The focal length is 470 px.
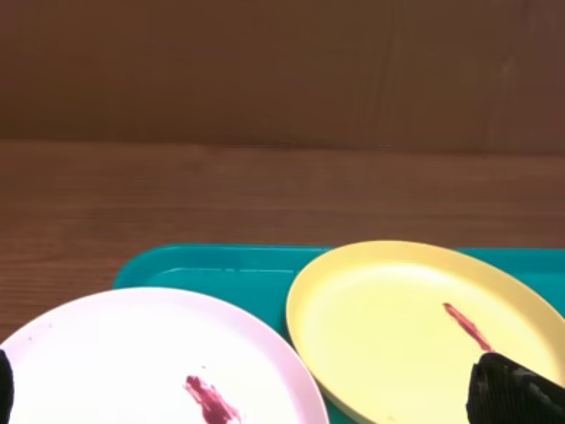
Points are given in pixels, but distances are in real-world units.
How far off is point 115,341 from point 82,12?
1.398ft

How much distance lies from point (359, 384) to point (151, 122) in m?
0.445

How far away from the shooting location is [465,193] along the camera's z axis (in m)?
0.529

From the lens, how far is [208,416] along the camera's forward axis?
0.256 metres

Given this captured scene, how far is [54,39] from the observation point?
0.554 metres

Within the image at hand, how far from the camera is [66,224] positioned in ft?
1.402

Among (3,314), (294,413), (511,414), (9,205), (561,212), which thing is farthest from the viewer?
(561,212)

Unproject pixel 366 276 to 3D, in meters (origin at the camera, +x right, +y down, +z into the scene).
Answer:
(0.065, 0.051, 0.377)

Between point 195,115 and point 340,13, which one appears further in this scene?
point 195,115

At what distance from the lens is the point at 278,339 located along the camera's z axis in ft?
0.955

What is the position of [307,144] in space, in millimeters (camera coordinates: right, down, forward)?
(31, -89, 624)

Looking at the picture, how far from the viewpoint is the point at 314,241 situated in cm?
42.9

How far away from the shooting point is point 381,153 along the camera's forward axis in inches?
24.02

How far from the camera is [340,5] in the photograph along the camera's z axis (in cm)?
52.9

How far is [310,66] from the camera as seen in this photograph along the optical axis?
0.567m

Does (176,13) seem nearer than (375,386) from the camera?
No

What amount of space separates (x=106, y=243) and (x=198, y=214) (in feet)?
0.305

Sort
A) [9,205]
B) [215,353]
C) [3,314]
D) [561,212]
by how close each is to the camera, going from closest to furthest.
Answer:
[215,353]
[3,314]
[9,205]
[561,212]

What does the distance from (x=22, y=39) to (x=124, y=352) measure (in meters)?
0.465

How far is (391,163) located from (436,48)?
141mm

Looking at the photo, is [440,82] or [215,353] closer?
[215,353]

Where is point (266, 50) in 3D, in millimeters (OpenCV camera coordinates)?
(-20, -192, 556)

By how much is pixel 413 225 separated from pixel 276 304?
0.591ft
